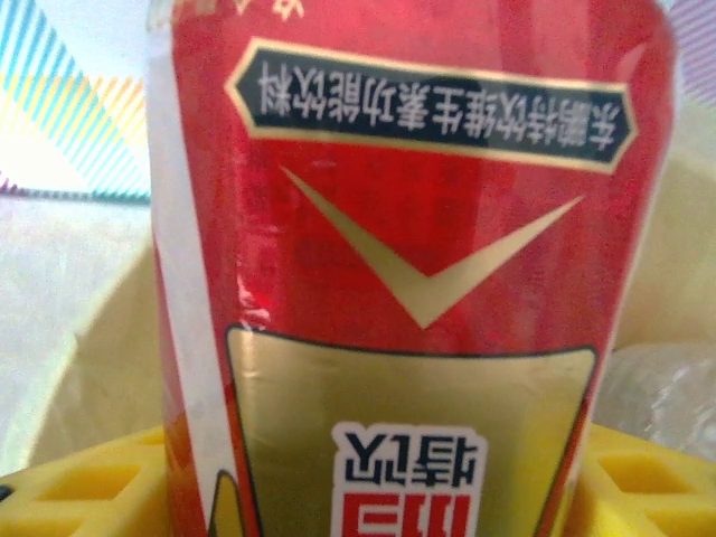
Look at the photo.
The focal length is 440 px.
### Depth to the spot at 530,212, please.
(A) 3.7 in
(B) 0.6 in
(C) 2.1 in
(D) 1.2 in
(C)

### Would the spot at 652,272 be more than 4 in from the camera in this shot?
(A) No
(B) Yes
(B)

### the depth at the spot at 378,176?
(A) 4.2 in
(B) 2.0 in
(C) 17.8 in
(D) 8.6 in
(B)

